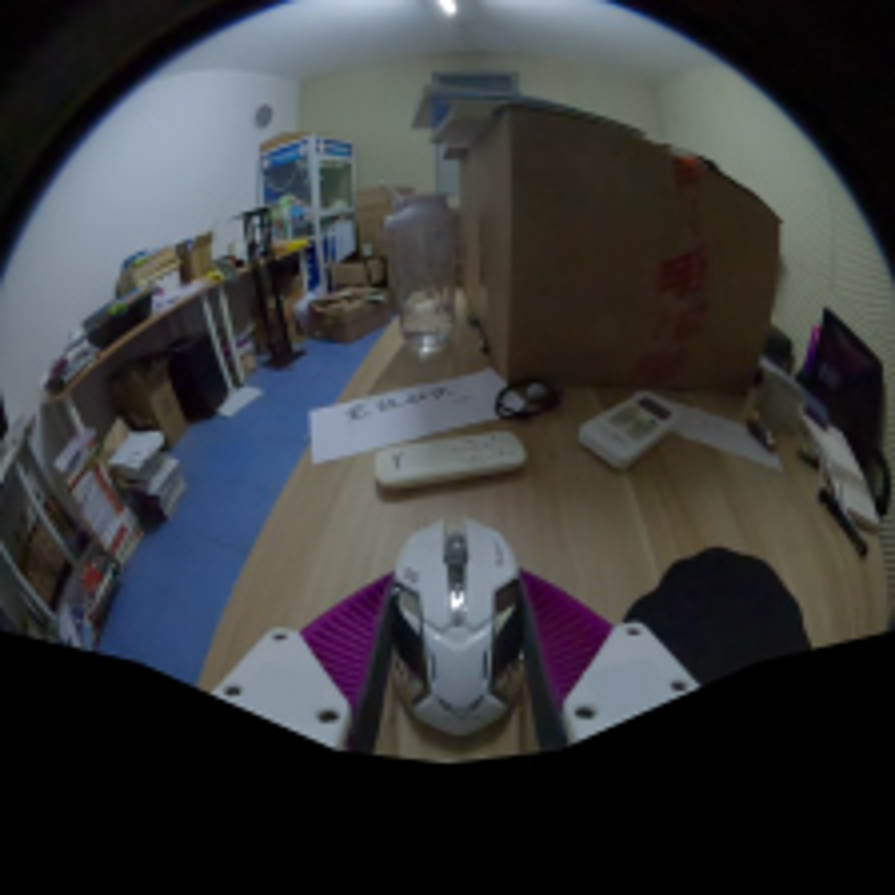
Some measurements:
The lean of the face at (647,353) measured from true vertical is 1 deg.
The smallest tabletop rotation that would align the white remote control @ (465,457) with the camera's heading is 82 deg.
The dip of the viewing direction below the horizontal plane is 39 deg.
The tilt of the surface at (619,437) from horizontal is 3 deg.
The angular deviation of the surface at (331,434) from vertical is 89 deg.
